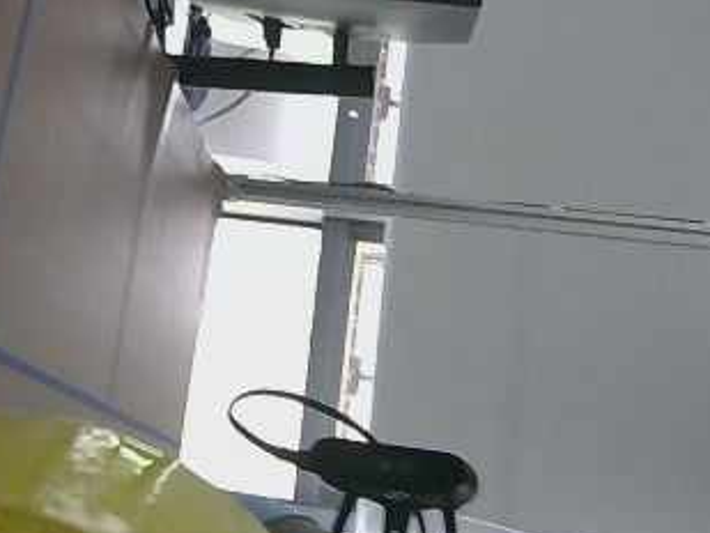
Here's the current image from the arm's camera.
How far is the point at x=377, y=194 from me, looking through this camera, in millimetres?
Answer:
roughly 1545 millimetres
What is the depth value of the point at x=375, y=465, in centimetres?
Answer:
roughly 55.5 centimetres
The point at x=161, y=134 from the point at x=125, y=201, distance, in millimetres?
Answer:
roughly 137 millimetres
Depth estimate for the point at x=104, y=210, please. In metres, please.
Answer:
roughly 1.031 metres
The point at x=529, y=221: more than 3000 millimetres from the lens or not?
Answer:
no
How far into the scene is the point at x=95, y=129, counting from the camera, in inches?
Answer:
roughly 38.2 inches
